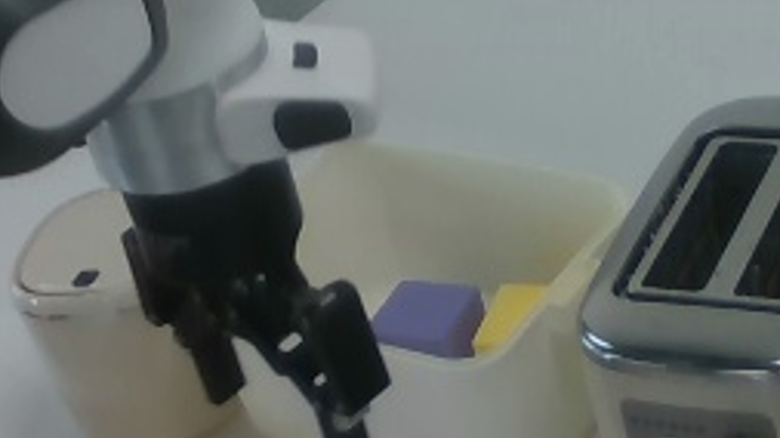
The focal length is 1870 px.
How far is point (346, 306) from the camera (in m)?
0.83
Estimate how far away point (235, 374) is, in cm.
94.8
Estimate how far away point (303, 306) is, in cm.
83.4
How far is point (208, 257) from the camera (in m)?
0.82
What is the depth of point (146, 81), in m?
0.76
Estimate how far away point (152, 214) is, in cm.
81.2
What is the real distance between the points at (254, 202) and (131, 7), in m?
0.13
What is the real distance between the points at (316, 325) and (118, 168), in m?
0.11
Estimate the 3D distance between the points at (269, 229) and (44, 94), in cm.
16.1
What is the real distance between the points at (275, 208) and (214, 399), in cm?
15.7
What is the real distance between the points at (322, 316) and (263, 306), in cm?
3.8
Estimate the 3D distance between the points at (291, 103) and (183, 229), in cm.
7.8
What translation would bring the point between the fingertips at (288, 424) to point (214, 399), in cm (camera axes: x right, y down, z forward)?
-3.9, -1.0, 2.0
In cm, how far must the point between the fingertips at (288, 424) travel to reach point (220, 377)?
4.6
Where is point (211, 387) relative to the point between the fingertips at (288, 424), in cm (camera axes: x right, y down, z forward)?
-4.0, -1.7, 1.6
